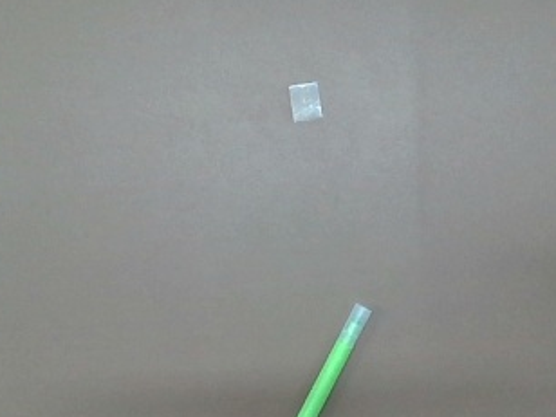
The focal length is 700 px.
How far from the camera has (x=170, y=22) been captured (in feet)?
1.968

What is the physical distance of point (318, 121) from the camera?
1.945 ft

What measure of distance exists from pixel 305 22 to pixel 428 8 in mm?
101

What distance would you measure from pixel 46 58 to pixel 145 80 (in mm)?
85

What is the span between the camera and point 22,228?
1.977 feet

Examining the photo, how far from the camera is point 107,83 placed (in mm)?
601

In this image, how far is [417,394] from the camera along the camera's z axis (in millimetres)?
585

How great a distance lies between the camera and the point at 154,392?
59.5 cm

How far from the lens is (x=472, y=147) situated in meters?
0.587

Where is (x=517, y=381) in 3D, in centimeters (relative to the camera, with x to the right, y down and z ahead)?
(20.5, 14.8, 58.1)

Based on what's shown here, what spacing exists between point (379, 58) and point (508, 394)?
0.995 ft

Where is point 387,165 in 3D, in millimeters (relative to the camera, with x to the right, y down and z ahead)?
(91, -35, 590)

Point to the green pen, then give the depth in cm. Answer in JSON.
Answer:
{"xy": [327, 378], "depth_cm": 57.9}

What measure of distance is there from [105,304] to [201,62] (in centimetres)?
21.9

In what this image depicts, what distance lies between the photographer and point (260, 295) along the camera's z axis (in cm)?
59.2
